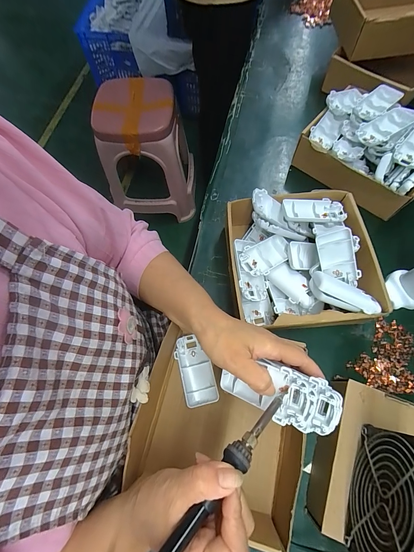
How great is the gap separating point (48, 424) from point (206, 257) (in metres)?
0.31

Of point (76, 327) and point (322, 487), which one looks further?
point (322, 487)

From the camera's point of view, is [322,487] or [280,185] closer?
[322,487]

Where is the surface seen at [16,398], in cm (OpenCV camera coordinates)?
(-14.0, 9.0, 18.9)

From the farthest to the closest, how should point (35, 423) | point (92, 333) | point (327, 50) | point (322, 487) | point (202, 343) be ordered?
point (327, 50), point (322, 487), point (202, 343), point (92, 333), point (35, 423)

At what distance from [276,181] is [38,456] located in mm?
520

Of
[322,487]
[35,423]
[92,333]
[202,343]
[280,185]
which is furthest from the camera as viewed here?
[280,185]

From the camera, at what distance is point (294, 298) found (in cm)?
36.9

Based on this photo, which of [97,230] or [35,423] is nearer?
[35,423]

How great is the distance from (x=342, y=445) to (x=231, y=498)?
180 mm

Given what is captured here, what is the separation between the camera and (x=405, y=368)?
14.75 inches

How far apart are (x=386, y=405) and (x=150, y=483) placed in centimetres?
28.2

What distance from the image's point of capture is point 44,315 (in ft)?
0.70

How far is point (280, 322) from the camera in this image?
0.33m

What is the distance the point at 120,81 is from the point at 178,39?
438mm

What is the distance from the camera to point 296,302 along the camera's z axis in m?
0.37

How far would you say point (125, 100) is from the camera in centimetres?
104.0

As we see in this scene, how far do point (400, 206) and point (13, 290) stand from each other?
53.5 cm

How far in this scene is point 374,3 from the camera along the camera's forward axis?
563 millimetres

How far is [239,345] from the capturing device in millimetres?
262

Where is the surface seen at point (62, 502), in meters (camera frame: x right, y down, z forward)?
(-0.122, 0.192, 0.219)

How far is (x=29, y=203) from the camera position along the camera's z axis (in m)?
0.21

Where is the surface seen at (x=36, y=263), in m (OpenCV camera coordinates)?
(-0.136, -0.010, 0.207)
